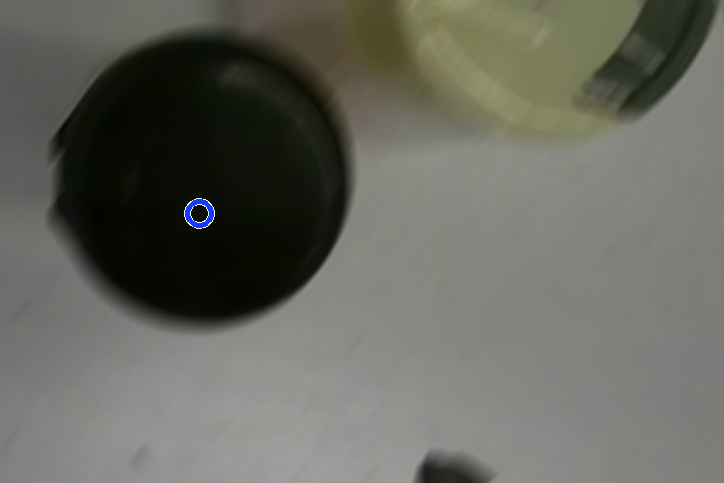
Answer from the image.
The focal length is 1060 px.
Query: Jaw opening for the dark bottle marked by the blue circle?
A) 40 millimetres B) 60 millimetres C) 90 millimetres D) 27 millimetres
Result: A
